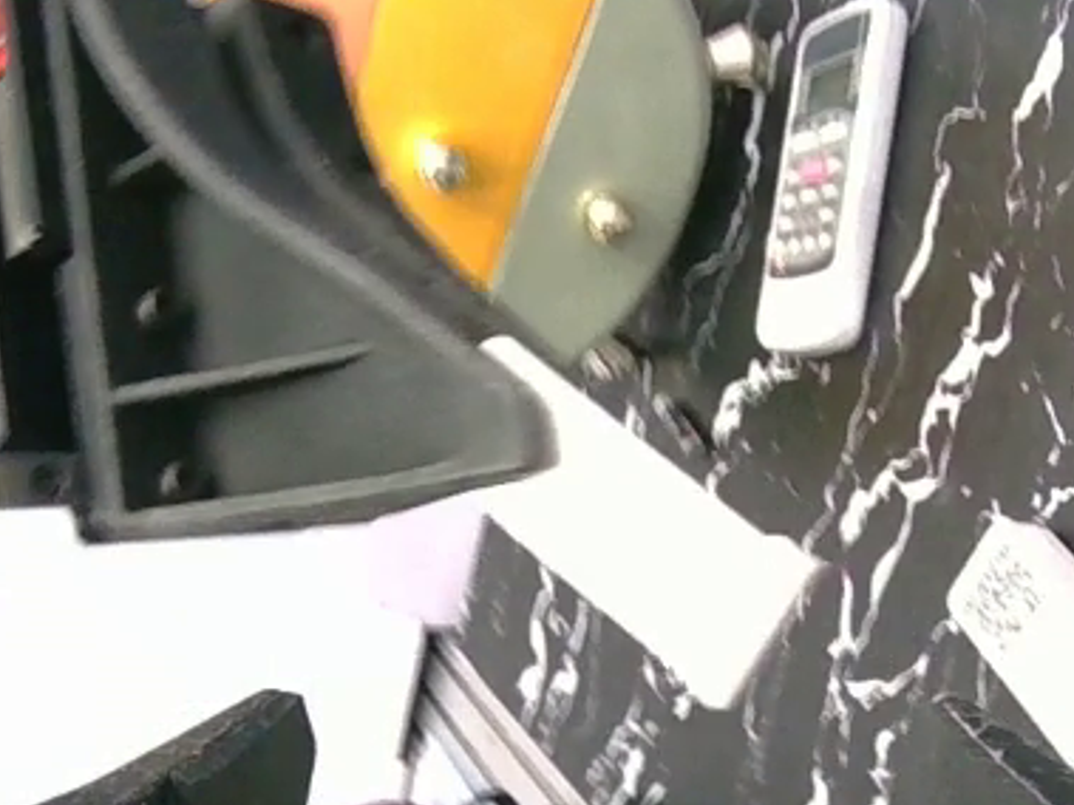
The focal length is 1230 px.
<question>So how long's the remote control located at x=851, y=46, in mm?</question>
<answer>136 millimeters</answer>
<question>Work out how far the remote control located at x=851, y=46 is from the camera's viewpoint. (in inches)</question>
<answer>18.4 inches</answer>
